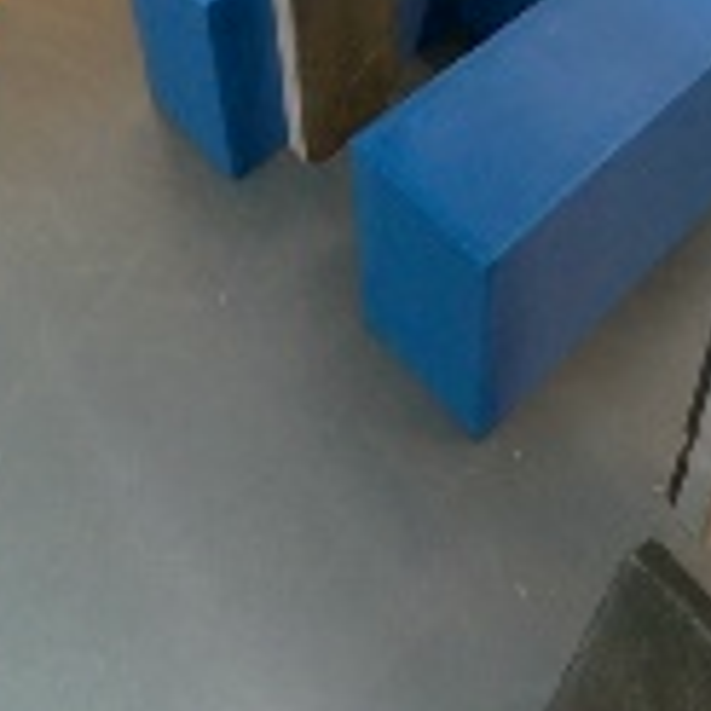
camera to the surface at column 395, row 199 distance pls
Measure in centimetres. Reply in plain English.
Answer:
It's roughly 14.1 centimetres from the lens.
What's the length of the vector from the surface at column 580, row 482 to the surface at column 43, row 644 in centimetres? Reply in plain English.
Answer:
roughly 8.5 centimetres
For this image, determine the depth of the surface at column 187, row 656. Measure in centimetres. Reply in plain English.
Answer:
Its depth is about 13.4 centimetres.
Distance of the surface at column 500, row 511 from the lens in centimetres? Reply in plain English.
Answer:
Roughly 14.3 centimetres from the viewpoint.
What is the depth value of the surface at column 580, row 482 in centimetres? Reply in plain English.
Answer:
About 14.5 centimetres from the camera.
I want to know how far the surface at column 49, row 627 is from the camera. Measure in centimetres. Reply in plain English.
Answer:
The camera is 13.8 centimetres from the surface at column 49, row 627.
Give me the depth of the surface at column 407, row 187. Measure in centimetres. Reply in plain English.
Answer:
The depth is 13.8 centimetres.
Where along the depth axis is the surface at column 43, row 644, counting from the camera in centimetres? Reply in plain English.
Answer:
About 13.6 centimetres.
